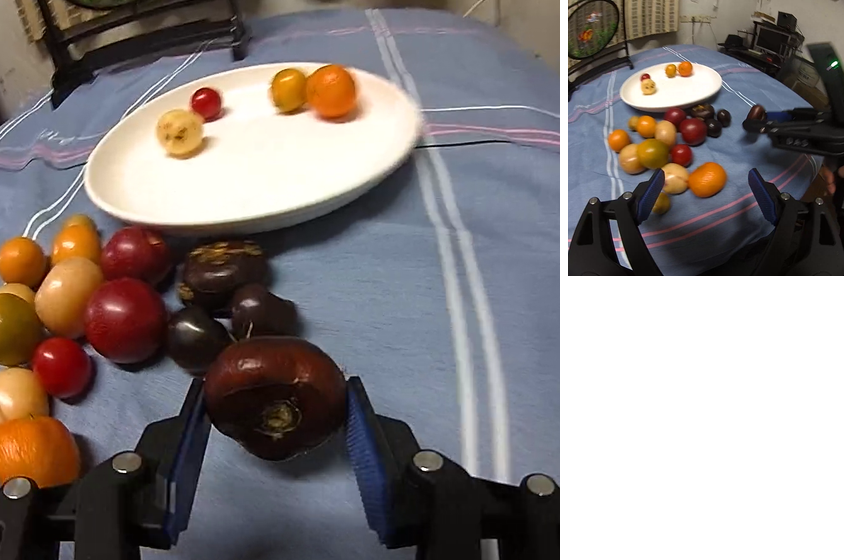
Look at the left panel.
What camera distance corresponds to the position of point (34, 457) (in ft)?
0.39

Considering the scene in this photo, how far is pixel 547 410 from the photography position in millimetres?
128

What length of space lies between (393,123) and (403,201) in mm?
79

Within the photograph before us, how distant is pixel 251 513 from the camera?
126mm

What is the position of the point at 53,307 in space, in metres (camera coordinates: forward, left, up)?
(0.174, 0.116, -0.013)

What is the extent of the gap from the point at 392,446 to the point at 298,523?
0.211 ft

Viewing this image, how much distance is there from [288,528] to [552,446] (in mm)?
110

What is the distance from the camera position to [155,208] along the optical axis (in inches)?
10.15

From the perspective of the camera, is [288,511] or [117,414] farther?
[117,414]

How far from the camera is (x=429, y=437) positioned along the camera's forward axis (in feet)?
0.44

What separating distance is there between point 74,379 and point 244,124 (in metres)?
0.26

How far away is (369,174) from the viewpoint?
0.20 meters

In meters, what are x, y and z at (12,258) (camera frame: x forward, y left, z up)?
(0.218, 0.181, 0.016)

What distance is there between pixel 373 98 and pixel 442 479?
0.997ft

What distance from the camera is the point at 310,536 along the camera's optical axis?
0.381 feet

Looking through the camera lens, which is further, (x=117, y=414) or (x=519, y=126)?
(x=519, y=126)

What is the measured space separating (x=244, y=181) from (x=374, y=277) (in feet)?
0.40

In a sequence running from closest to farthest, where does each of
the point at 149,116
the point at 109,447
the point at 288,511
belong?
the point at 288,511, the point at 109,447, the point at 149,116

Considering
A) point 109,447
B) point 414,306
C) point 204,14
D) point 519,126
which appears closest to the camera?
point 109,447

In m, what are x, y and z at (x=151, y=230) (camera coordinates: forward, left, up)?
(0.205, 0.071, 0.028)

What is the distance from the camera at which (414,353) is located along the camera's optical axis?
161 mm

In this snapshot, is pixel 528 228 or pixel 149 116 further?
pixel 149 116

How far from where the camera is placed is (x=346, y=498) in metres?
0.12
